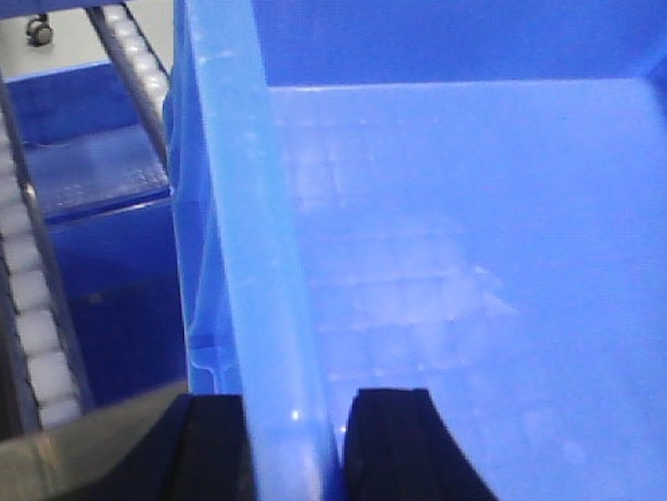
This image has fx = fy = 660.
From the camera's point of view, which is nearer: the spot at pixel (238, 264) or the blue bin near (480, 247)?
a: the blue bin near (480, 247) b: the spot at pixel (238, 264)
b
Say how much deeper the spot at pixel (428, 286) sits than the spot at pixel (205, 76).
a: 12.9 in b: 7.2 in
b
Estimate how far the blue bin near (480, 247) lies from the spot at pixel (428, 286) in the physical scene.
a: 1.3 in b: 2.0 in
a
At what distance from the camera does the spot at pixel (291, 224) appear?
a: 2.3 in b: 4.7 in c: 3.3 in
b
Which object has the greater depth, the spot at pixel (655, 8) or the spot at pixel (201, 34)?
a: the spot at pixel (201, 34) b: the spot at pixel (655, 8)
b
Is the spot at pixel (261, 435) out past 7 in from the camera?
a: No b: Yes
a
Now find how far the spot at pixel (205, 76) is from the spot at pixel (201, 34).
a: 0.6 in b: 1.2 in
a
